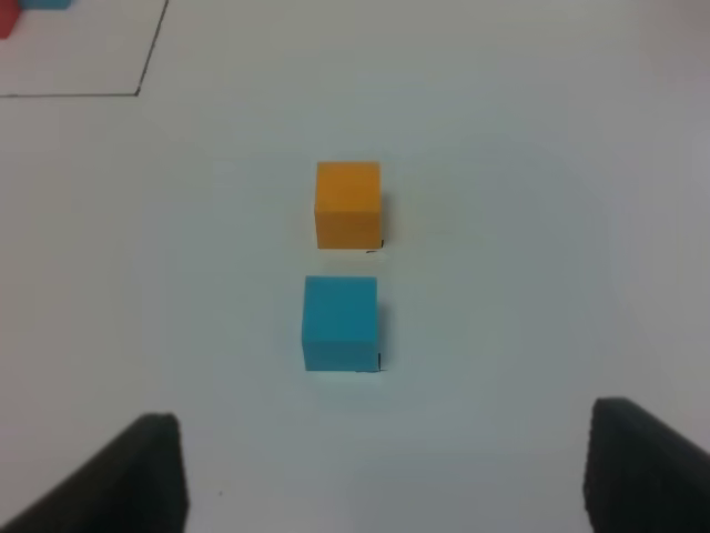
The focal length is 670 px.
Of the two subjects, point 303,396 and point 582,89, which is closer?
point 303,396

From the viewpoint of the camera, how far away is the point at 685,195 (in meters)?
0.470

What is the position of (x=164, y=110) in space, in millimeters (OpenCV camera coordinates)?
(-147, -120, 520)

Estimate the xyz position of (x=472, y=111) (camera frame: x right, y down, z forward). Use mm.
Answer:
(88, -119, 519)

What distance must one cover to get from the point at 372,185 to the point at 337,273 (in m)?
0.061

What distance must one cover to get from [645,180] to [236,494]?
343 millimetres

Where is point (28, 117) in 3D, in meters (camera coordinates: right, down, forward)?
(-0.249, -0.114, 0.516)

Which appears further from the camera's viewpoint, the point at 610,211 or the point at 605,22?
the point at 605,22

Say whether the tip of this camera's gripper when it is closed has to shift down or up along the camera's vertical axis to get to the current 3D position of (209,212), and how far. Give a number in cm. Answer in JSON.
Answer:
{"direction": "up", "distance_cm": 6.7}

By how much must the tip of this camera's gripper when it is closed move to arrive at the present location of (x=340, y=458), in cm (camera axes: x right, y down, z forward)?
(-1.2, 7.3, 24.6)

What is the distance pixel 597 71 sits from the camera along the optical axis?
0.543 meters

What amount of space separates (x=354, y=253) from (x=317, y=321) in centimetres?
8.6

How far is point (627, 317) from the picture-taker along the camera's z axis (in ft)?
1.363

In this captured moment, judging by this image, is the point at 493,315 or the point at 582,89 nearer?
the point at 493,315

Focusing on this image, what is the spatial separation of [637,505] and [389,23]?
53.7 cm

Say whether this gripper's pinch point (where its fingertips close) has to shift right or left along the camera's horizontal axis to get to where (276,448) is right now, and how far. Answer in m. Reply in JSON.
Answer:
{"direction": "left", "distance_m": 0.046}

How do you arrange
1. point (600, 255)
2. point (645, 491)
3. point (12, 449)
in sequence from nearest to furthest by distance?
point (645, 491)
point (12, 449)
point (600, 255)

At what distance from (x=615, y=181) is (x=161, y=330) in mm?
322

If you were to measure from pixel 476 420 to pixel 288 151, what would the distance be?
0.237 metres

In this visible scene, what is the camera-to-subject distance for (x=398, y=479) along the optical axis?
0.360 m

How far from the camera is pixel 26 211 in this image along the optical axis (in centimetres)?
46.4

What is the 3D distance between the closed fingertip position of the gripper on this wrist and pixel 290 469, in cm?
25.8

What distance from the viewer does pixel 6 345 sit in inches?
16.00

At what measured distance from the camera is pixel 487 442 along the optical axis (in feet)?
1.216

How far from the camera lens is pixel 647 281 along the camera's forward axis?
42.9 cm

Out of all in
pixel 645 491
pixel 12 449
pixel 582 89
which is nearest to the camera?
pixel 645 491

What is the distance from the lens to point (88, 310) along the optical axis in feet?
1.378
